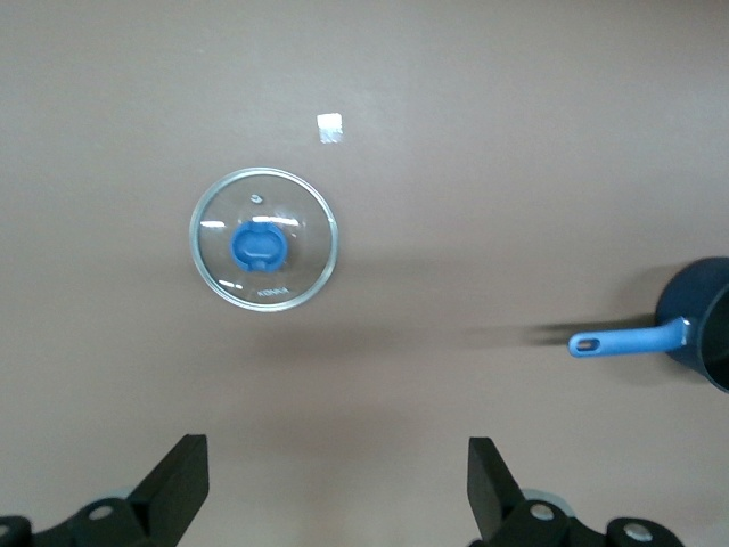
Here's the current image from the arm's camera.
The lid @ (264,236) is roughly 174 millimetres across.
The camera is separated from the lid @ (264,236) by 490 millimetres.
